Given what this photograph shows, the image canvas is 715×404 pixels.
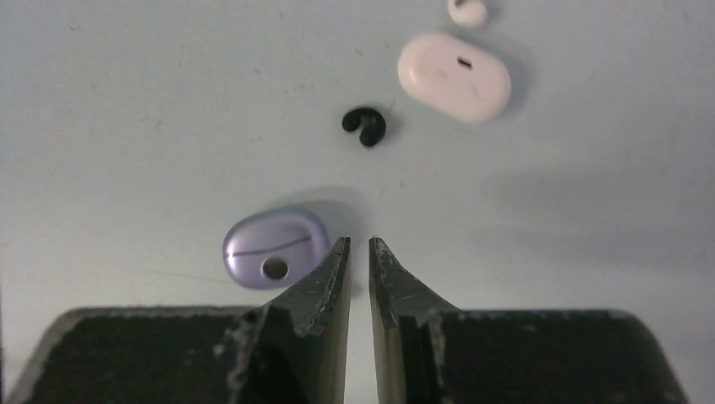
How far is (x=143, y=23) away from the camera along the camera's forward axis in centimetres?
21.3

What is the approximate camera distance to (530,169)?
23.3 centimetres

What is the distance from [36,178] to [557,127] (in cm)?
33.0

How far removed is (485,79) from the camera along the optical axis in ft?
0.659

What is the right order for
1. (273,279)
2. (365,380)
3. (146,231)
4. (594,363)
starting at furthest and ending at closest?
(365,380) → (146,231) → (273,279) → (594,363)

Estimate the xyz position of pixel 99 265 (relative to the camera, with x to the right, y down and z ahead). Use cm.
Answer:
(-17.1, 4.1, 23.5)

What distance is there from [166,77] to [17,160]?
10.8cm

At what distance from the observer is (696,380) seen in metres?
0.260

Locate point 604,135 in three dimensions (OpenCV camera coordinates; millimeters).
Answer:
(157, -44, 231)

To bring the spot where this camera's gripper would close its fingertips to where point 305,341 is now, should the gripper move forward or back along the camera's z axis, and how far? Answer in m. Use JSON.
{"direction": "back", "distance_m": 0.105}

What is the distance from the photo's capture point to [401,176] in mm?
231

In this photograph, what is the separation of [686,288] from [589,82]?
0.524ft

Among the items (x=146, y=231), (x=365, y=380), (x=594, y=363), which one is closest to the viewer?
(x=594, y=363)

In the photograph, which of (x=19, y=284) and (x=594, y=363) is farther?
(x=19, y=284)

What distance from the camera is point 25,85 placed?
0.710ft

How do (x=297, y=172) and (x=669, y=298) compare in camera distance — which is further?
(x=669, y=298)

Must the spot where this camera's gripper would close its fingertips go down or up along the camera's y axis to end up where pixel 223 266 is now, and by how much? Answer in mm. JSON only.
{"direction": "down", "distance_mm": 24}

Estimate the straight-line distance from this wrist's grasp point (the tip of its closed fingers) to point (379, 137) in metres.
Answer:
0.090

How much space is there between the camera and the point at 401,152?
0.229 meters

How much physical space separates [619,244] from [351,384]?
20.7 cm

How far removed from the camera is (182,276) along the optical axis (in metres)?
0.237

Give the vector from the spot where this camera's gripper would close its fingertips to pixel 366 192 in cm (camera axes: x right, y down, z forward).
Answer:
(0.4, -2.4, 8.2)

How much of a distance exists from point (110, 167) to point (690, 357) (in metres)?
0.416

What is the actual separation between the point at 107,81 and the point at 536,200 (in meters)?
0.278

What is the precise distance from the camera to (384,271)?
0.103 meters

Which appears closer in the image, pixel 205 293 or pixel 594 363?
pixel 594 363

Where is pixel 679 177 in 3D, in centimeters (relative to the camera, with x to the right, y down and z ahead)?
(21.0, -1.7, 23.7)
